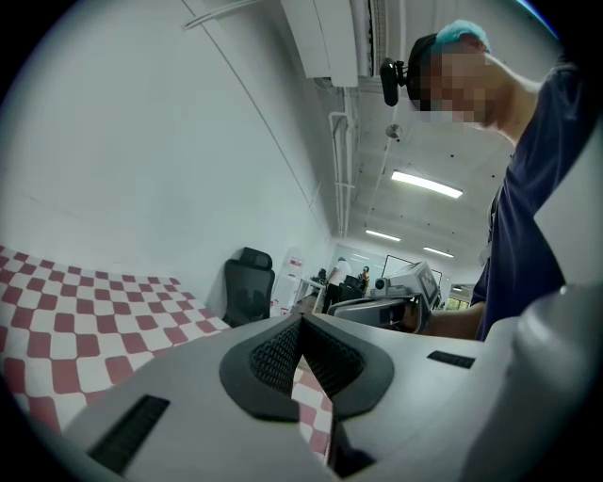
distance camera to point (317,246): 3.84m
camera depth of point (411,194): 3.01m
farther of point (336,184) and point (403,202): Point (403,202)
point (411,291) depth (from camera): 0.17m
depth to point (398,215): 4.16m
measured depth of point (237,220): 1.11m
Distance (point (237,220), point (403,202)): 4.32m
